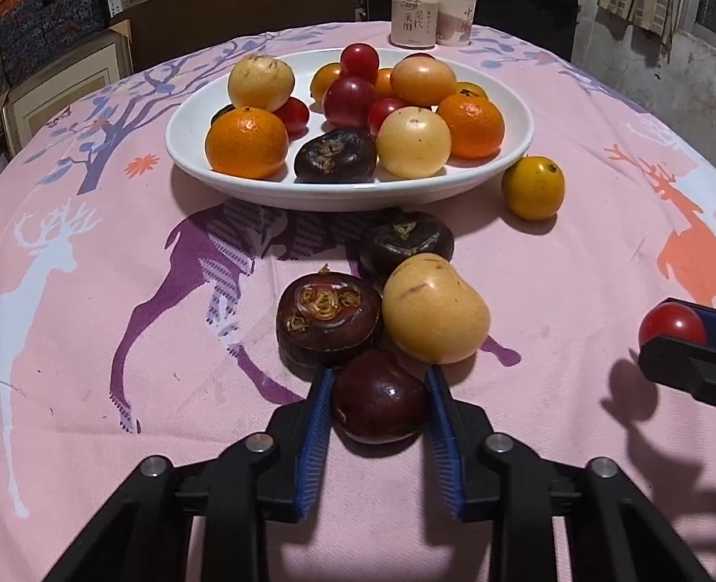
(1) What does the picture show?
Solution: A black gripper holds a dark red, round fruit over a table with a pink cloth, where more fruit lies on and around a white plate.
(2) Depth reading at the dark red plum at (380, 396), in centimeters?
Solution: 10
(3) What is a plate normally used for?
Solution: It is used for holding or serving food.
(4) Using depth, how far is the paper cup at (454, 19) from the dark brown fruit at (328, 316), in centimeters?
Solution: 50
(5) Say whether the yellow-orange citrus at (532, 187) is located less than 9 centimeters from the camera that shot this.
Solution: No.
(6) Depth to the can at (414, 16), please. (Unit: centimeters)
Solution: 37
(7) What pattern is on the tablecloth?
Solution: It is printed with deer and leafy trees on a pink background.
